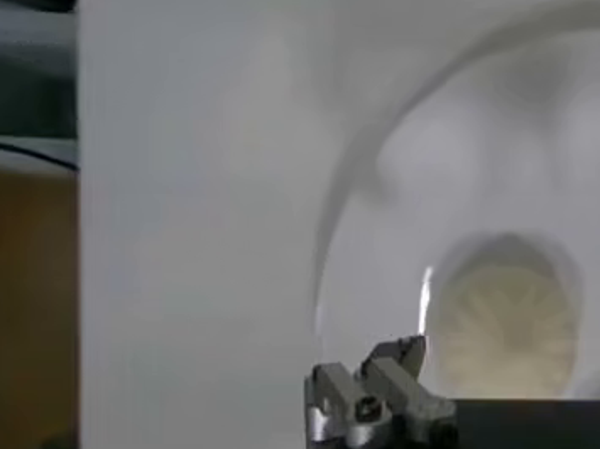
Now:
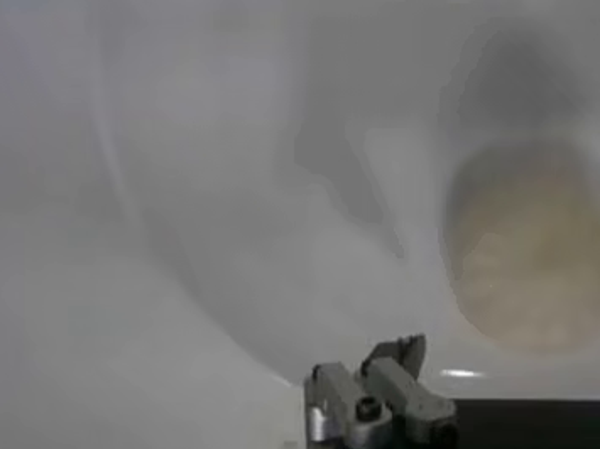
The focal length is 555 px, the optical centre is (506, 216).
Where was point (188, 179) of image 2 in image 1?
hidden
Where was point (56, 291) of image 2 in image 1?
out of view
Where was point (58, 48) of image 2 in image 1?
[271, 285]
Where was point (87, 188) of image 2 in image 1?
[279, 393]
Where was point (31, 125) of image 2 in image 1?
[243, 344]
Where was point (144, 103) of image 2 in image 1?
[334, 332]
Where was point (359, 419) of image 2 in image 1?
on the gripper
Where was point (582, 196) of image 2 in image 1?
out of view
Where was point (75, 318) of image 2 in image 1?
out of view
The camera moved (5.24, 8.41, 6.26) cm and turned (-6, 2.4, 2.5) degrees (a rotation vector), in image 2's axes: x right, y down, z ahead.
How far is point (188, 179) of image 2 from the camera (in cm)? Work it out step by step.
In image 1: hidden, so can't triangulate
Depth by eye ≈ 24.6 cm
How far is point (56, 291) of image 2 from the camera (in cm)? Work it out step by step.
In image 1: out of view, so can't triangulate
Depth by eye ≈ 24.9 cm
